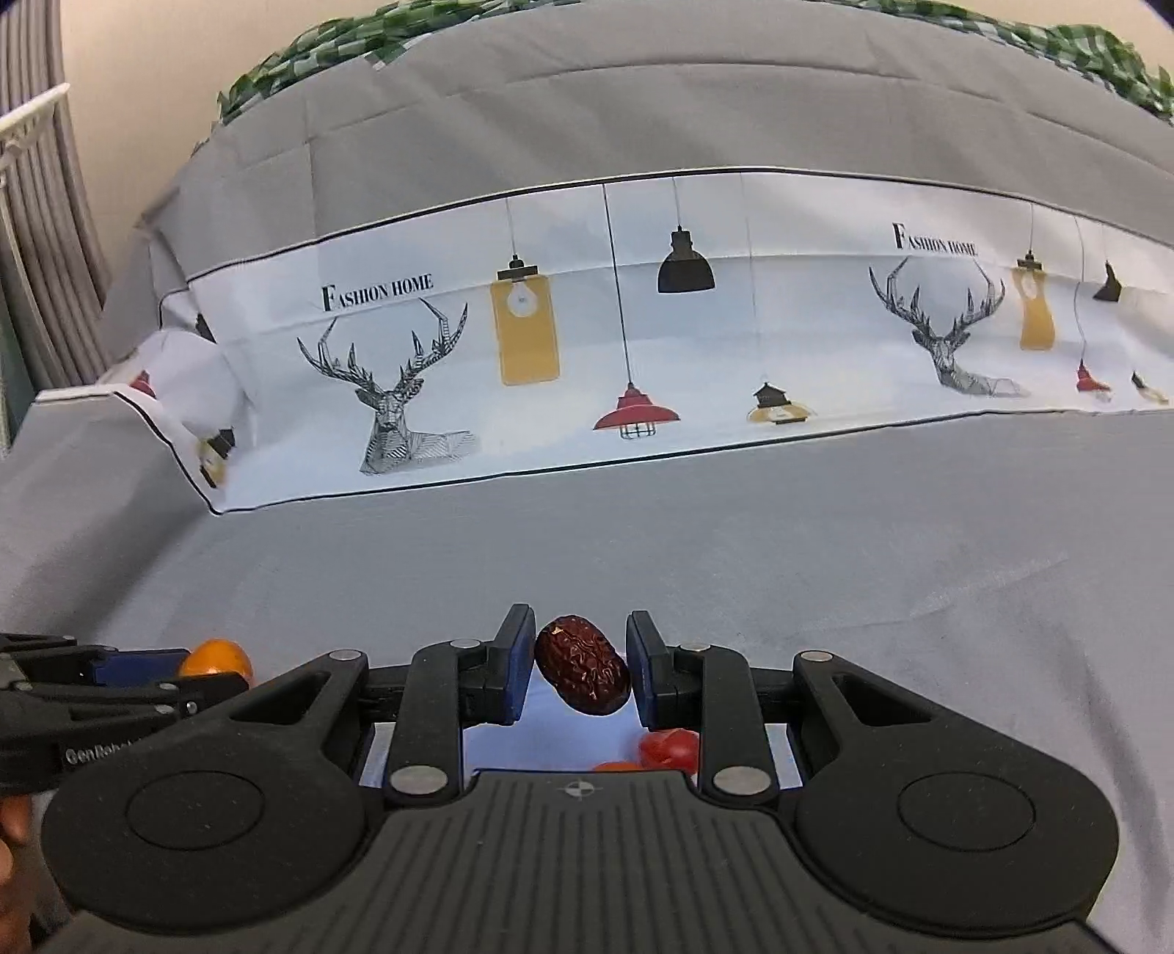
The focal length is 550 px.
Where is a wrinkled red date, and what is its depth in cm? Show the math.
Position in the image: (577, 657)
Opposite edges: (555, 689), (610, 644)
Apparent span = sqrt((610 - 555)^2 + (689 - 644)^2) = 71 px
Actual span ≈ 1.8 cm
Distance = focal length * actual span / apparent span = 550 * 1.8 / 71 = 13.9 cm
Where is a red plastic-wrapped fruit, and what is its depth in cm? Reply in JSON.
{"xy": [670, 746], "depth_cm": 24.0}
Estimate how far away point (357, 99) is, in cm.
45.5
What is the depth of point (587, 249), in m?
0.514
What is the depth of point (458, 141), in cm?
47.4
